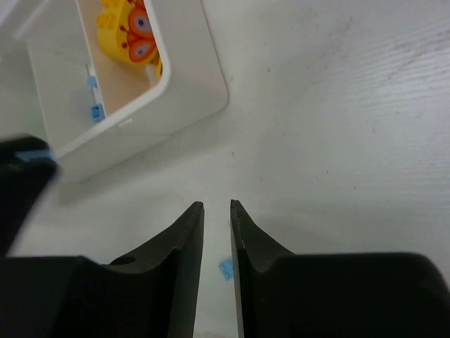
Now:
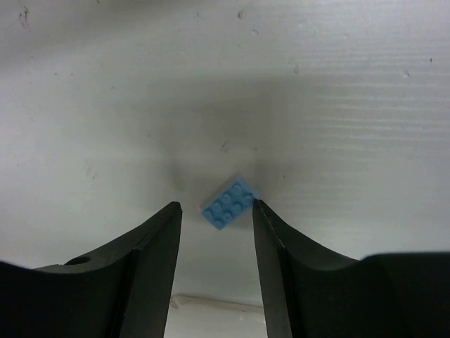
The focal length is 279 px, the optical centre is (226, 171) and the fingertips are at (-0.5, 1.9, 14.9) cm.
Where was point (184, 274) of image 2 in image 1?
[210, 315]
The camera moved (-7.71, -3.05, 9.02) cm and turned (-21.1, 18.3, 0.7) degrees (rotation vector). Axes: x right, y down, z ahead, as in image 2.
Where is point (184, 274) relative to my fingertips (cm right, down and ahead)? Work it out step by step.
Match in image 1: (210, 315)
Lens distortion: small
Without the rotation = (210, 315) rotated by (21.1, -18.3, -0.7) degrees = (123, 207)
Disparity in y = 207 − 274 = -67 px
Pixels from centre = 207 − 171 = 36 px
Depth = (focal length × move down − pixels from centre × move ahead) / disparity = (279 × (-3.05) − 36 × 9.02) / (-67) = (-850.95 − 324.72) / (-67) = -1175.67 / (-67) = 17.5 cm
Right of the camera = (x − centre x) × depth / focal length = (184 − 226) × 17.5 / 279 = -2.6 cm
Down from the camera = (y − centre y) × depth / focal length = (274 − 171) × 17.5 / 279 = 6.5 cm
From the fingertips = (right, down, depth) − fingertips = (-2.6, 6.5, 17.5) − (-0.5, 1.9, 14.9) = (-2.1, 4.6, 2.6) cm
Is that point where the fingertips would close? no
